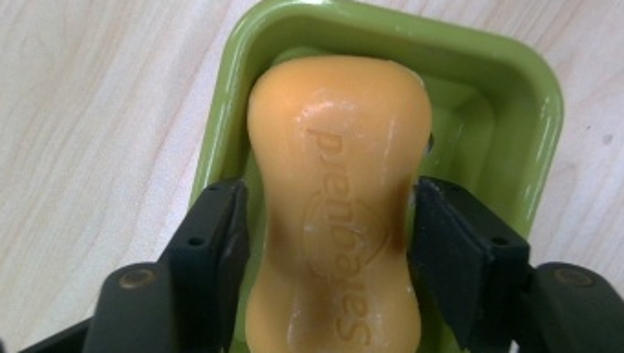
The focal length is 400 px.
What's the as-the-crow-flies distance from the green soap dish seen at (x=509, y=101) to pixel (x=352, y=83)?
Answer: Best guess: 56 millimetres.
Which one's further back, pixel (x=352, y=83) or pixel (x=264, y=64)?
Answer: The more distant is pixel (x=264, y=64).
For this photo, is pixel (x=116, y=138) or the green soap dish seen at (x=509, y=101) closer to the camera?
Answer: The green soap dish seen at (x=509, y=101) is nearer.
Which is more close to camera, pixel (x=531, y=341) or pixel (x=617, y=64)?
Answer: pixel (x=531, y=341)
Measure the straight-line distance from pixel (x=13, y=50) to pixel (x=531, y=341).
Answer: I'd say 179 millimetres.
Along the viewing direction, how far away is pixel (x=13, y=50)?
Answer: 140 millimetres from the camera.
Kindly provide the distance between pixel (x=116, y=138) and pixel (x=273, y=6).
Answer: roughly 78 millimetres
